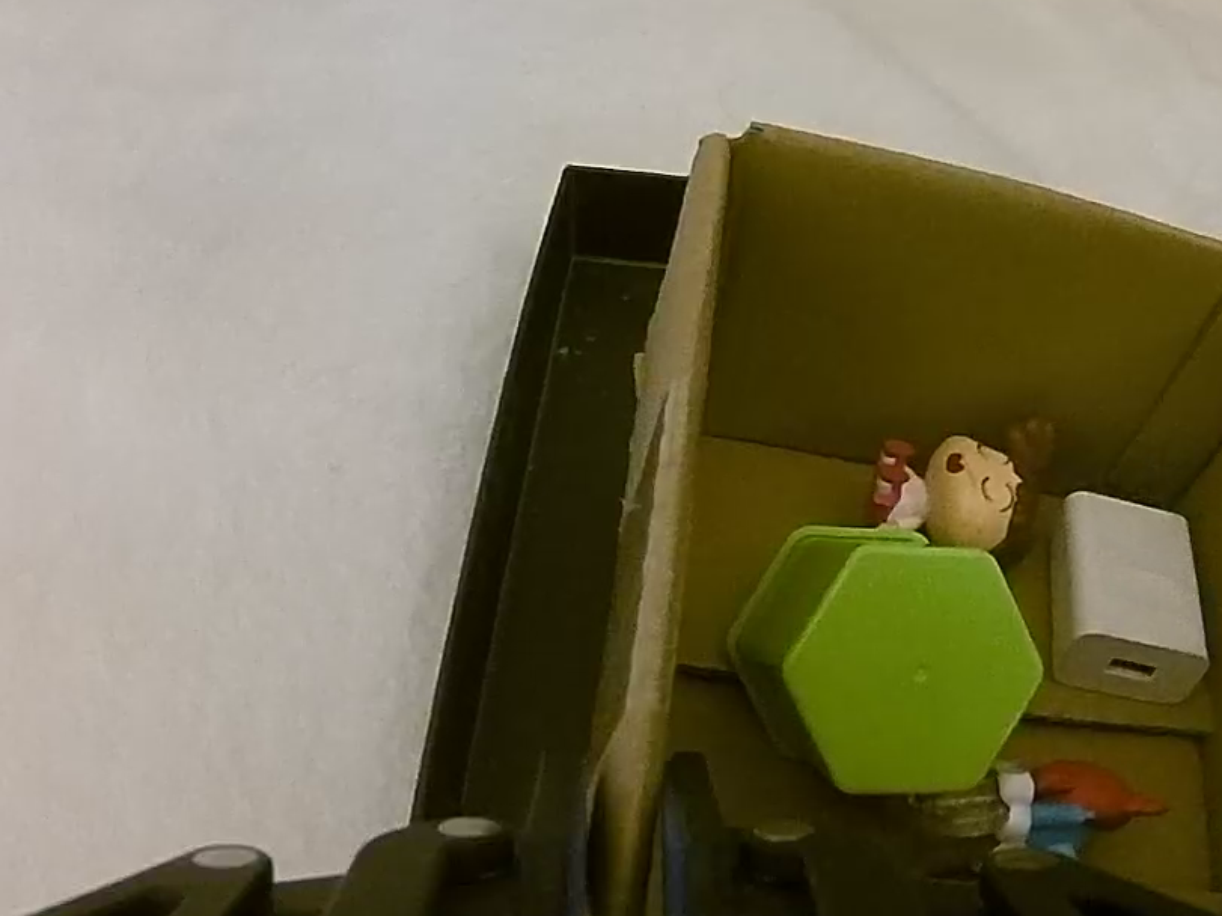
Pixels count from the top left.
> If you nudge a selection box from the white charger to the small green block at (885,660) on this image using arrow keys, do you press right or left?
left
> If this photo were printed on clear film and viewed from the front, would the small green block at (885,660) be on the left or right of the white charger?
left
